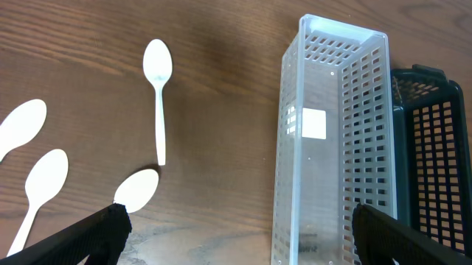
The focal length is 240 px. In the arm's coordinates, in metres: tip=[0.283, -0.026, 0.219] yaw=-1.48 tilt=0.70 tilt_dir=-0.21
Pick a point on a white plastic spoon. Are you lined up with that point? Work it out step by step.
White plastic spoon: pixel (22, 124)
Where the gripper would land, going straight down: (193, 193)
Offset right in the image ~ -0.206 m
Offset up in the image ~ 0.079 m
Image right, in the arm's axes = (cos(yaw), sin(yaw)) = (cos(-1.48), sin(-1.48)) = (0.091, -0.996)
Image up, in the arm's axes = (-sin(yaw), cos(yaw)) = (0.996, 0.091)
Move = offset right * image right + offset up * image up = -0.206 * (0.091, -0.996) + 0.079 * (0.996, 0.091) = (0.060, 0.212) m
New position = tip + move = (0.283, -0.026) + (0.060, 0.212) = (0.343, 0.186) m
Distance to move = sqrt(0.060**2 + 0.212**2) = 0.220 m
Lined up (within 0.02 m)? 0.220 >= 0.02, so no
